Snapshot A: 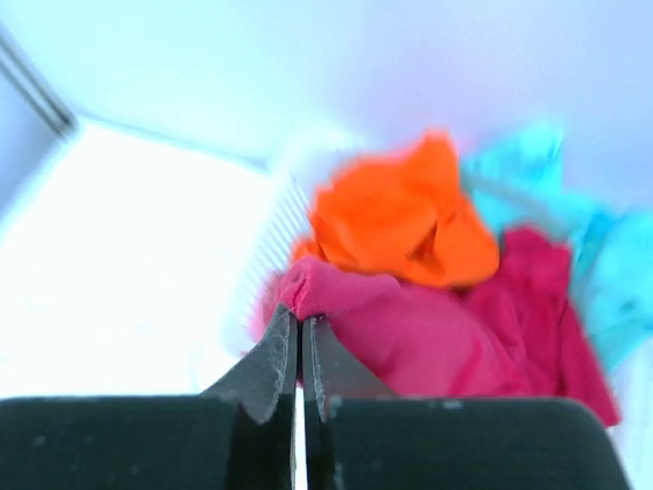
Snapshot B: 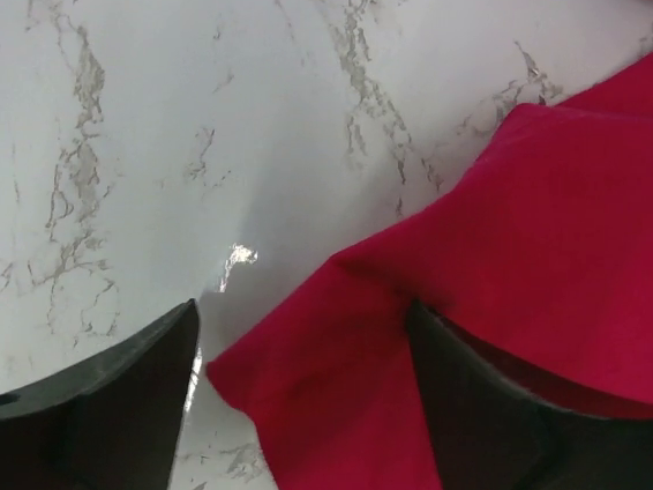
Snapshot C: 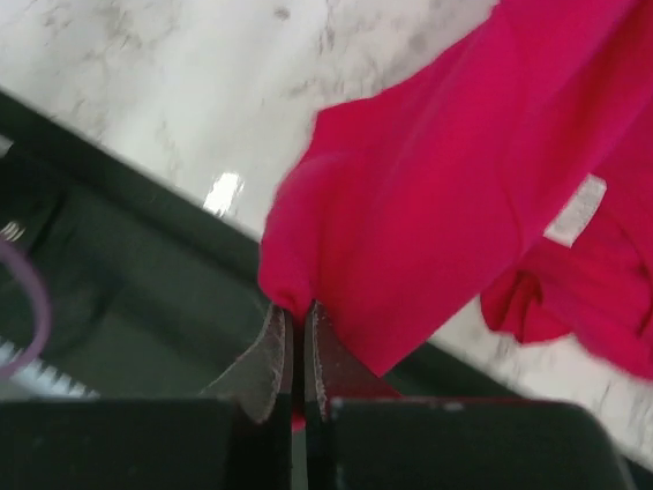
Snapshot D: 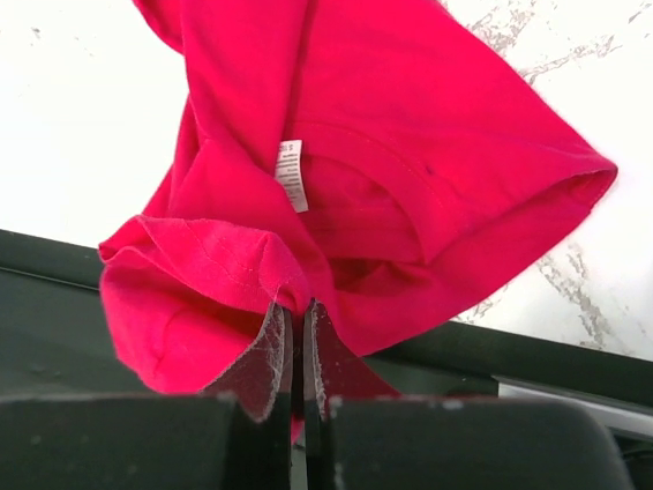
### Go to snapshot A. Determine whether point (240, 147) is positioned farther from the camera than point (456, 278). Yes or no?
Yes.

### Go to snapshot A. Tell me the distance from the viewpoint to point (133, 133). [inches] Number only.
24.3

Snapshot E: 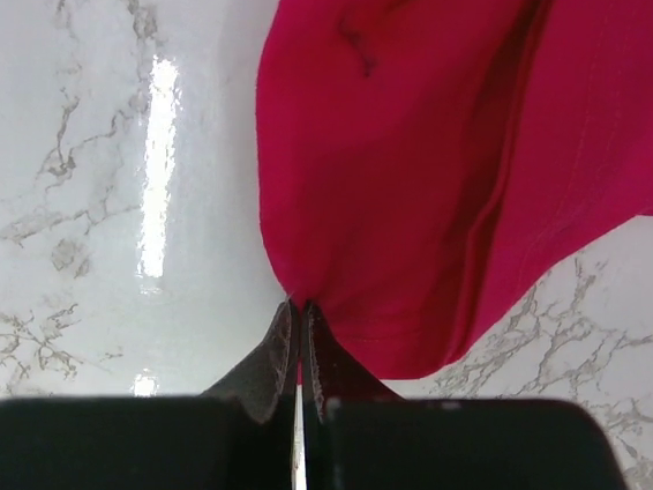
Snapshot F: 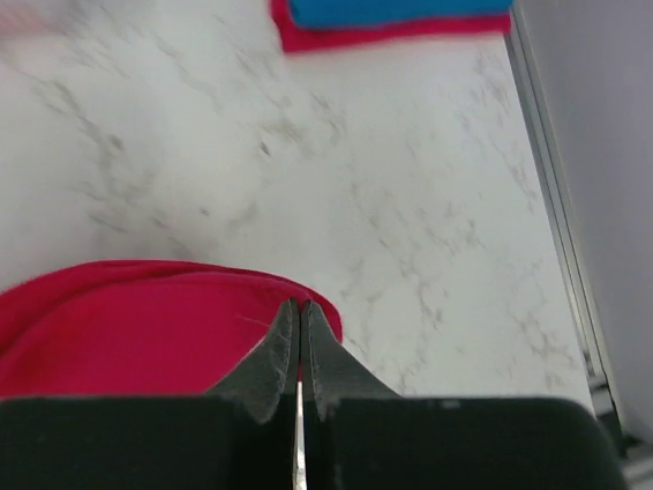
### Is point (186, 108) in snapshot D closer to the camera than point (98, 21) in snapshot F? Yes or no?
Yes.

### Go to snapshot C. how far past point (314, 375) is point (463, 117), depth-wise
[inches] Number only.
5.3

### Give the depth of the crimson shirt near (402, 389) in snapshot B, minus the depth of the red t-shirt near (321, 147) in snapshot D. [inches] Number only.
-3.9

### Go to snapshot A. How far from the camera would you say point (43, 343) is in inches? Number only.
19.1

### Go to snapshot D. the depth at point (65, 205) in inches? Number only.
11.7

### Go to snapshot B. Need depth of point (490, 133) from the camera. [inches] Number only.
6.1

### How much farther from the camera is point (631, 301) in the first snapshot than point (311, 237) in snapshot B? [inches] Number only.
7.2

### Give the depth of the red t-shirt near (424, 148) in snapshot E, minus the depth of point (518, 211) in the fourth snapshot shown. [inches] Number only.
-4.1

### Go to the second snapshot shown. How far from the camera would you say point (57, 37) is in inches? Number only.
6.2

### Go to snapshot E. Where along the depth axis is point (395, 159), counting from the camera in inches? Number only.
5.2

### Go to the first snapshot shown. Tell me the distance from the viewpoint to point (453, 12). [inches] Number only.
12.8

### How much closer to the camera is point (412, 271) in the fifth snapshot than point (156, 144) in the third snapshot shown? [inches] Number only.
6.1

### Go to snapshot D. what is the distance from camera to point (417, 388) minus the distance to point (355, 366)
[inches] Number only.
6.1

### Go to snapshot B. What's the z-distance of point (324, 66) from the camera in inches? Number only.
6.1

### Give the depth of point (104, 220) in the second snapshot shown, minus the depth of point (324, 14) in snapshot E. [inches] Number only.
1.5

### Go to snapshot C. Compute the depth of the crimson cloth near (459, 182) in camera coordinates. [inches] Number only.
8.7

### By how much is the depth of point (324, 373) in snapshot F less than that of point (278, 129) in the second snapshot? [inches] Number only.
2.7

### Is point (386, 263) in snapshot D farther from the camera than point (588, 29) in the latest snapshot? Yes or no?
No.

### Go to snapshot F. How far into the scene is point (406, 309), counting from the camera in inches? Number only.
17.0

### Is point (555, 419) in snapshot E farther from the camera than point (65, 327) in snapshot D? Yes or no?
No.

